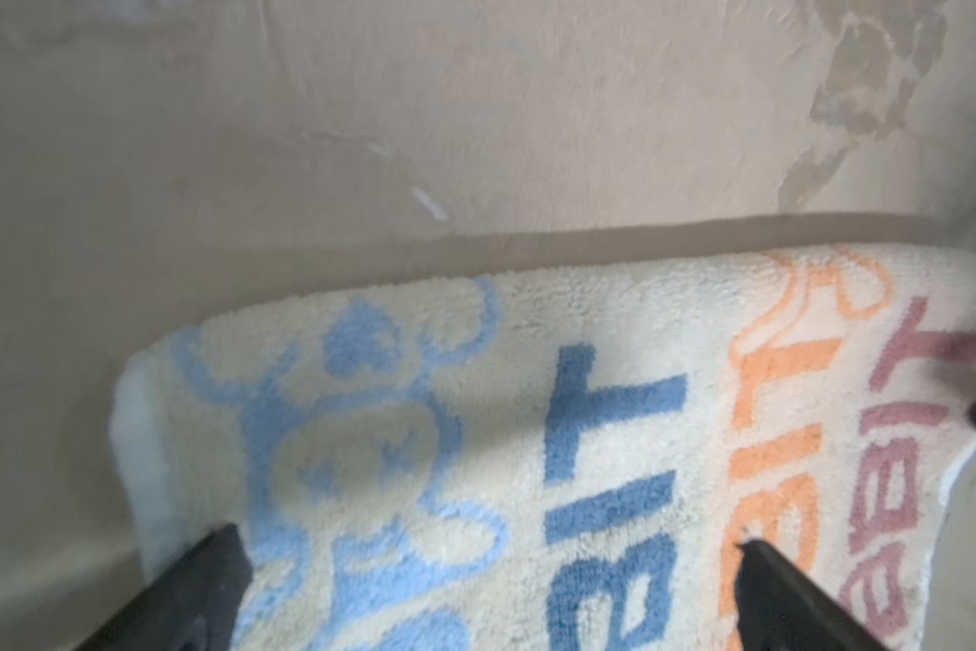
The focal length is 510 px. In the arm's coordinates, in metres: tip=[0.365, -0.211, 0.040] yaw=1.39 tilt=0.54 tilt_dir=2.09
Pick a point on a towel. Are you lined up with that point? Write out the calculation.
Towel: at (497, 462)
Where the gripper would land: (451, 522)
Error right in the picture ≈ 0.010 m
Error up in the picture ≈ 0.011 m
Picture right, in the arm's axes = (cos(yaw), sin(yaw)) = (cos(1.39), sin(1.39)) = (0.180, 0.984)
Picture up, in the arm's axes = (-sin(yaw), cos(yaw)) = (-0.984, 0.180)
Move = error right * picture right + error up * picture up = 0.010 * (0.180, 0.984) + 0.011 * (-0.984, 0.180) = (-0.009, 0.012) m
New position = tip + move = (0.365, -0.211) + (-0.009, 0.012) = (0.356, -0.199) m
Distance to move = sqrt((-0.009)^2 + 0.012^2) = 0.015 m
Lined up (within 0.02 m)? 0.015 < 0.02, so yes
